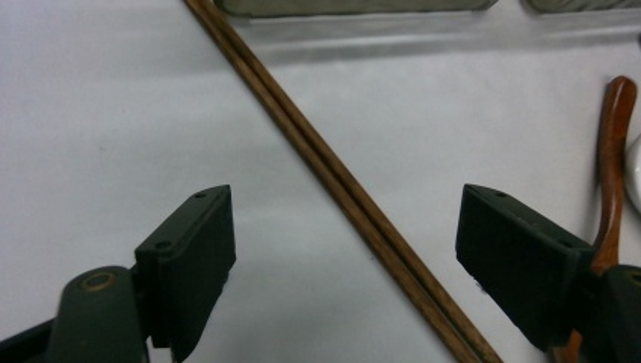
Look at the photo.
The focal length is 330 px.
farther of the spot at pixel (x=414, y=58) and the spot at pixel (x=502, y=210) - The spot at pixel (x=414, y=58).
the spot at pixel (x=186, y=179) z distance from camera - 0.126 metres.
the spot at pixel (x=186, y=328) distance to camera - 0.066 metres.
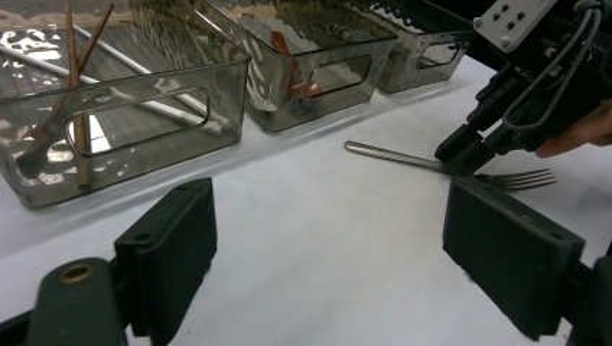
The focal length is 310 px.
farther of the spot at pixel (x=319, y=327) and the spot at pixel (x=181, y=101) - The spot at pixel (x=181, y=101).
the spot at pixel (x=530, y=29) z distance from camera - 0.206 metres.
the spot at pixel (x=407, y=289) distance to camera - 0.203 metres.
